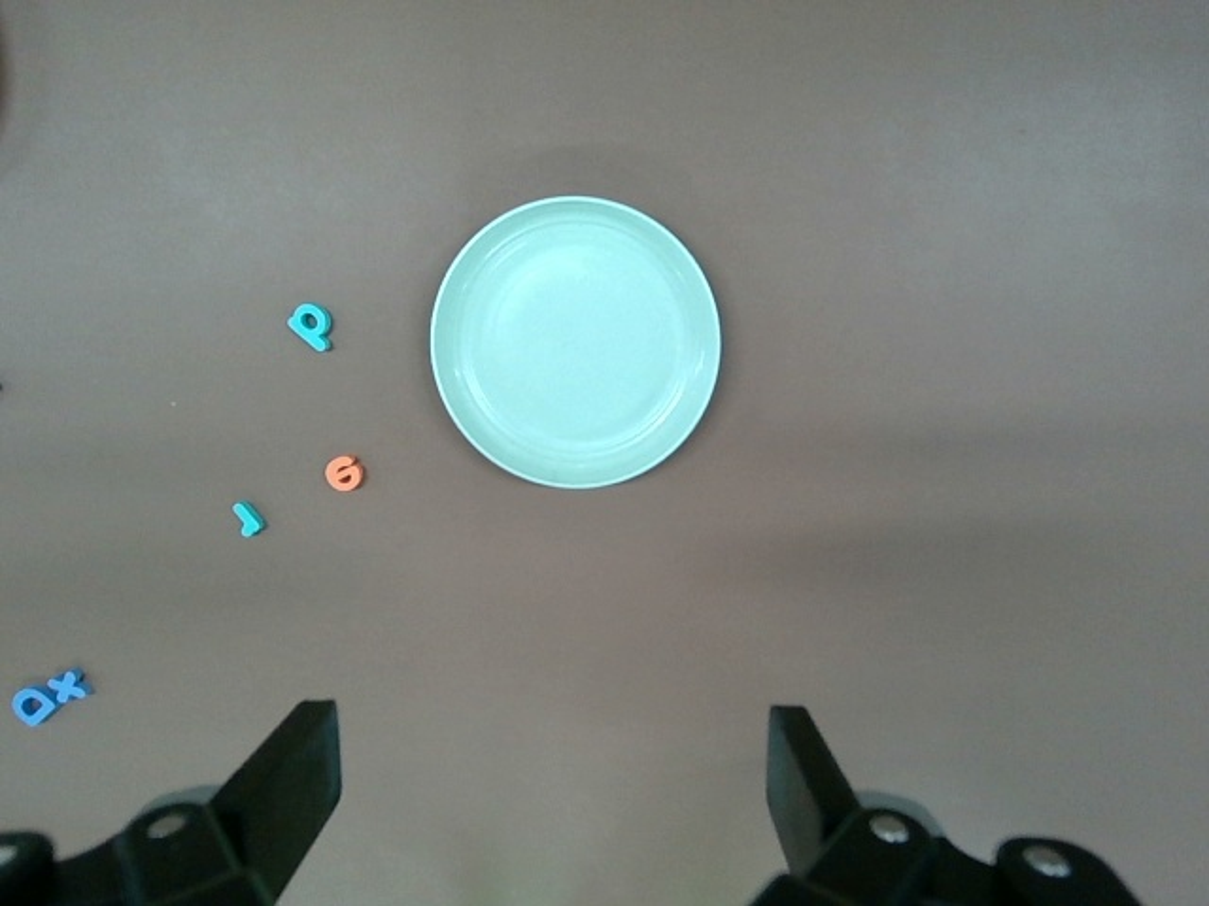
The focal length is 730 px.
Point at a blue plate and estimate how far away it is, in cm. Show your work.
Pixel: (577, 338)
Edges: (575, 197), (575, 487)
Size in the image = 487 - 197 = 290 px
Real size ~ 19.9 cm
Depth = focal length * real size / size in the image = 730 * 19.9 / 290 = 50.1 cm
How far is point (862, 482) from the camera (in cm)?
54.3
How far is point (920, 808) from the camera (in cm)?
60.4
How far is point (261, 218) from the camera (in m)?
0.506
